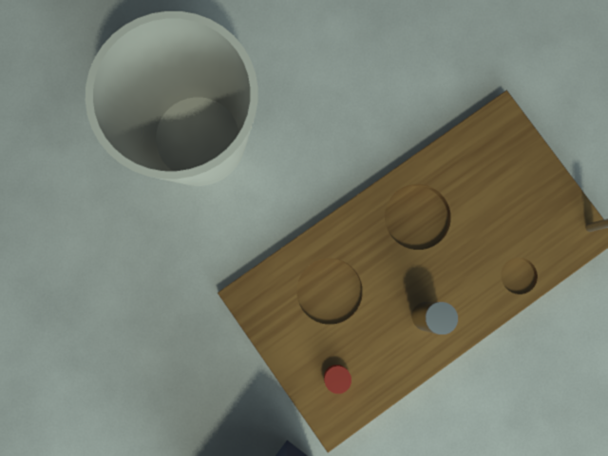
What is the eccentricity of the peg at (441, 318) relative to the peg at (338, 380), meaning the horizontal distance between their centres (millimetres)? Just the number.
52

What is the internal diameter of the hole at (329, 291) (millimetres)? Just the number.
32

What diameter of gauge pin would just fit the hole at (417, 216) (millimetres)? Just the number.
32

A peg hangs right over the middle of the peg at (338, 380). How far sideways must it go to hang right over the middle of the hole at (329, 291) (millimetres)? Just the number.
41

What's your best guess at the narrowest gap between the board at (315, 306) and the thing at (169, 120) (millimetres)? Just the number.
44

